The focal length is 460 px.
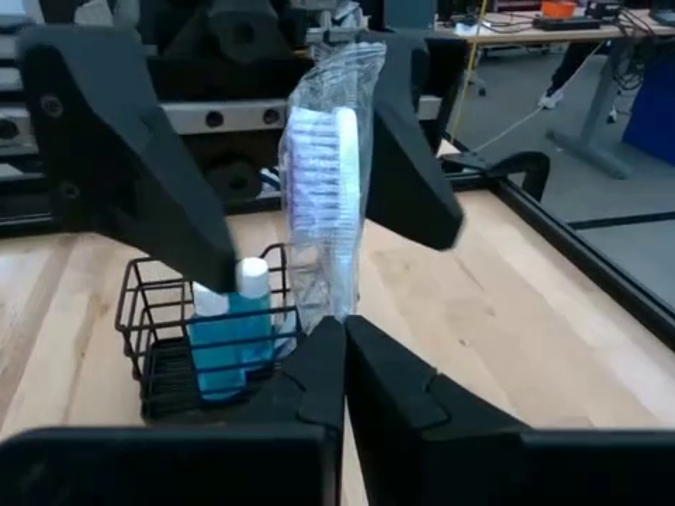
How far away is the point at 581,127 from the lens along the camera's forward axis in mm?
3185

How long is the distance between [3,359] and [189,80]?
1.134 feet

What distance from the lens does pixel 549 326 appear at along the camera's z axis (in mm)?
421

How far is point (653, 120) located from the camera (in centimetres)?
286.7

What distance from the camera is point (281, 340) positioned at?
319 millimetres

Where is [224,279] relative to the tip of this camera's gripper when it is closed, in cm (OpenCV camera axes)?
(-2.4, -1.4, -1.8)

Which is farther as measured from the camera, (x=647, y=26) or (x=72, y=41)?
(x=647, y=26)

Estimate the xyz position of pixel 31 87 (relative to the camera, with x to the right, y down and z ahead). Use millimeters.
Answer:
(-75, -40, 104)

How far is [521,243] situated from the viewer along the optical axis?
1.747 feet

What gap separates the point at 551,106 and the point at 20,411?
379.0 cm

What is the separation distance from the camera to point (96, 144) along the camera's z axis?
0.12 meters

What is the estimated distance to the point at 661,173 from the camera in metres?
2.72

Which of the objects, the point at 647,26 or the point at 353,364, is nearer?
the point at 353,364

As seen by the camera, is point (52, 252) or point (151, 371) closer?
point (151, 371)

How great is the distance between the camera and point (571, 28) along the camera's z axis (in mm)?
2176

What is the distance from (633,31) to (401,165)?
2643 millimetres

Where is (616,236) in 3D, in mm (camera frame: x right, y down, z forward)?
(1237, -72, 2125)

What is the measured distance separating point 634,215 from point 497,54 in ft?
10.50

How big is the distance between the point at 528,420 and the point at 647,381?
113mm

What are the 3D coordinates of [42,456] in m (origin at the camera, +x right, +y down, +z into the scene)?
(-0.023, 0.016, 0.033)

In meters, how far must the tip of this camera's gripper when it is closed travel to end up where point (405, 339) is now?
0.30

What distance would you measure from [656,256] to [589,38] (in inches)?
39.88

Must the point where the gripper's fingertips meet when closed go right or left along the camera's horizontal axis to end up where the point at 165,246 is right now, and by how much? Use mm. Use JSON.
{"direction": "left", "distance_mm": 43}

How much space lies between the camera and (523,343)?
1.315ft

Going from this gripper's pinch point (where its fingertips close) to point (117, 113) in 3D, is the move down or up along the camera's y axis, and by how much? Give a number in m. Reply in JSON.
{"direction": "up", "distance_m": 0.053}

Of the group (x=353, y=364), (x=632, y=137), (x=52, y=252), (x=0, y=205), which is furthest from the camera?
(x=632, y=137)

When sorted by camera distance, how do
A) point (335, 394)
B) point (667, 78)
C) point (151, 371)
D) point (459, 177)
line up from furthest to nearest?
point (667, 78) > point (459, 177) > point (151, 371) > point (335, 394)
